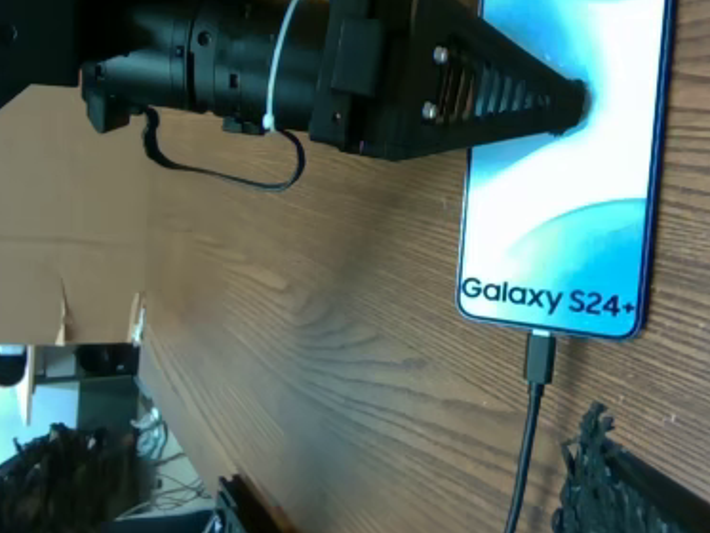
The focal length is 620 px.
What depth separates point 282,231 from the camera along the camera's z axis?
0.53 metres

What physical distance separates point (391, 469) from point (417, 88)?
253mm

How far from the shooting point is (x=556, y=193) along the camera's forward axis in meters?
0.27

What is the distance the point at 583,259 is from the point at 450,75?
3.76 inches

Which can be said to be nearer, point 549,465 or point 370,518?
point 549,465

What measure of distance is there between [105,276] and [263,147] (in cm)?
43.5

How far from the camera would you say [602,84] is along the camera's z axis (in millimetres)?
254

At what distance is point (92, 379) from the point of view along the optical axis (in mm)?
3443

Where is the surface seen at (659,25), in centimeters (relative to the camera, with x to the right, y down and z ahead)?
(11.8, -9.4, 23.8)

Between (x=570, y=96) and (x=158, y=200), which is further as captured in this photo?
(x=158, y=200)

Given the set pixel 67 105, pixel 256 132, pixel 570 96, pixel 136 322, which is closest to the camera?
pixel 570 96

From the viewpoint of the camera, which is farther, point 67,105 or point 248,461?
point 67,105

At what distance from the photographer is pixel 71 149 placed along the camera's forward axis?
81.9 centimetres

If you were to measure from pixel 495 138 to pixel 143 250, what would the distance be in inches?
29.75

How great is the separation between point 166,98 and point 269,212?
0.30 meters

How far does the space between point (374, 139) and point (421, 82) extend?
28mm

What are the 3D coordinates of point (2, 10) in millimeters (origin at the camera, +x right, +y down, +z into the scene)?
(-121, -88, 204)

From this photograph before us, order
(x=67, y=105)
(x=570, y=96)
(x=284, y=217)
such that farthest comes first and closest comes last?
(x=67, y=105)
(x=284, y=217)
(x=570, y=96)

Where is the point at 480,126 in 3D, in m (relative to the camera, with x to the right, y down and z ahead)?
(0.049, -0.055, 0.240)

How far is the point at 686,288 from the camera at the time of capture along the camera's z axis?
23.8cm

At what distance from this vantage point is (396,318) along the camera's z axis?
1.278ft

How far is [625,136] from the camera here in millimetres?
249

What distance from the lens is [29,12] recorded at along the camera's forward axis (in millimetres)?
208
